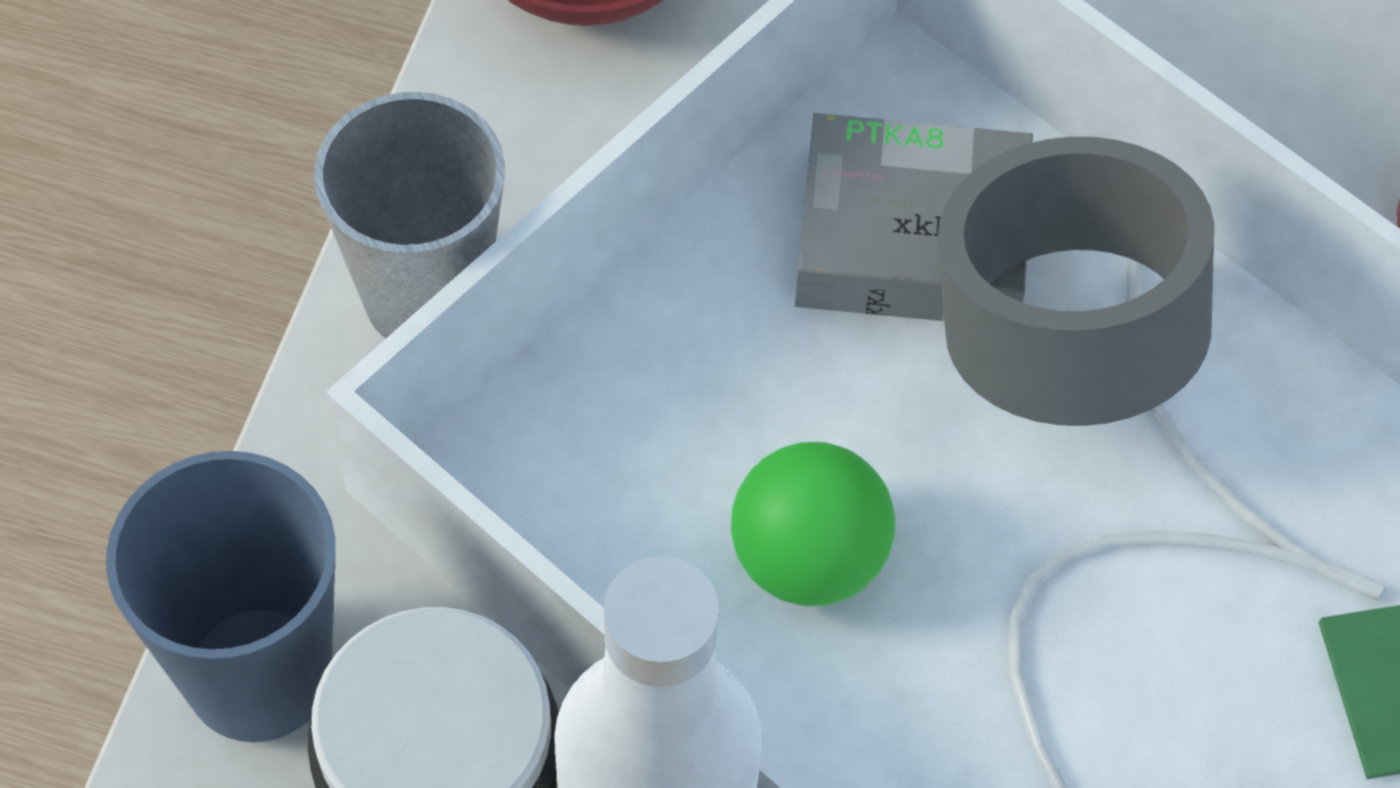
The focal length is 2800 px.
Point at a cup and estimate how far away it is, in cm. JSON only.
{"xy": [409, 198], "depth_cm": 102.0}
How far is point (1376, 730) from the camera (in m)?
0.956
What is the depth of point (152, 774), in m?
0.947
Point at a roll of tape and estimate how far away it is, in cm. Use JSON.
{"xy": [1069, 216], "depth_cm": 100.0}
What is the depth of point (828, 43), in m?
1.066
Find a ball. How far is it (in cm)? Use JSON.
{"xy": [813, 523], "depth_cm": 93.4}
